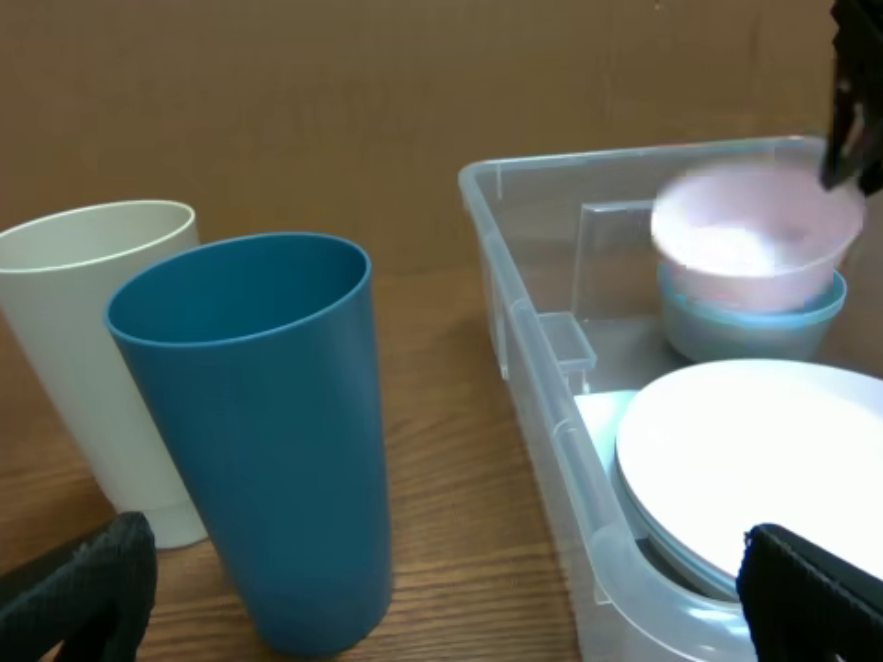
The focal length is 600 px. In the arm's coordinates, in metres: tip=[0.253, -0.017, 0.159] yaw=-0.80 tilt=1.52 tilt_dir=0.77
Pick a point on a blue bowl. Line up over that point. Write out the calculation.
Blue bowl: at (745, 320)
Going straight down, the gripper lands: below the picture
Offset right in the picture: about 0.177 m
Offset up in the picture: about 0.261 m
Picture right, in the arm's axes = (cos(yaw), sin(yaw)) = (cos(-0.80), sin(-0.80)) = (0.697, -0.717)
Picture up, in the arm's axes = (-sin(yaw), cos(yaw)) = (0.717, 0.697)
Move = offset right * picture right + offset up * picture up = 0.177 * (0.697, -0.717) + 0.261 * (0.717, 0.697) = (0.311, 0.055) m
Target = tip + move = (0.253, -0.017) + (0.311, 0.055) = (0.564, 0.038) m
Distance to move = sqrt(0.311^2 + 0.055^2) = 0.316 m
Lined up before the move (within 0.02 m)? 0.316 >= 0.02, so no
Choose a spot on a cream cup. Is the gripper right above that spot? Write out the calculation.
Cream cup: at (92, 350)
Going straight down, the gripper lands: below the picture
Offset right in the picture: about -0.153 m
Offset up in the picture: about 0.146 m
Picture right, in the arm's axes = (cos(yaw), sin(yaw)) = (cos(-0.80), sin(-0.80)) = (0.697, -0.717)
Picture up, in the arm's axes = (-sin(yaw), cos(yaw)) = (0.717, 0.697)
Move = offset right * picture right + offset up * picture up = -0.153 * (0.697, -0.717) + 0.146 * (0.717, 0.697) = (-0.002, 0.211) m
Target = tip + move = (0.253, -0.017) + (-0.002, 0.211) = (0.251, 0.194) m
Distance to move = sqrt((-0.002)^2 + 0.211^2) = 0.211 m
Lined up (within 0.02 m)? 0.211 >= 0.02, so no
